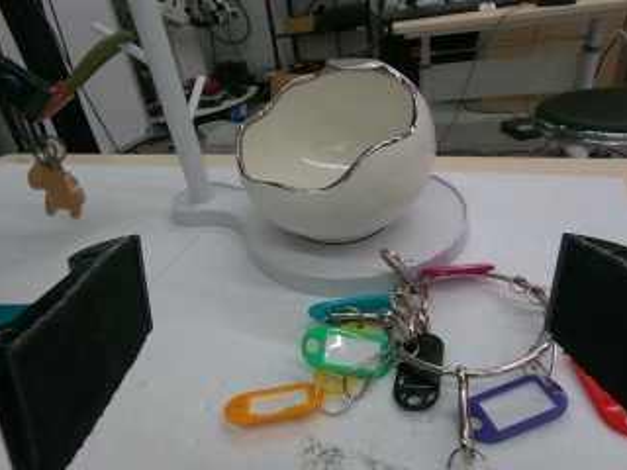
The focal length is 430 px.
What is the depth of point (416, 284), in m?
0.258
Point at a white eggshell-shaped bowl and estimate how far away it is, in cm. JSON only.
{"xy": [334, 149], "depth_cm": 33.7}
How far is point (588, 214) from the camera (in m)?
0.308
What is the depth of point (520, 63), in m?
2.009
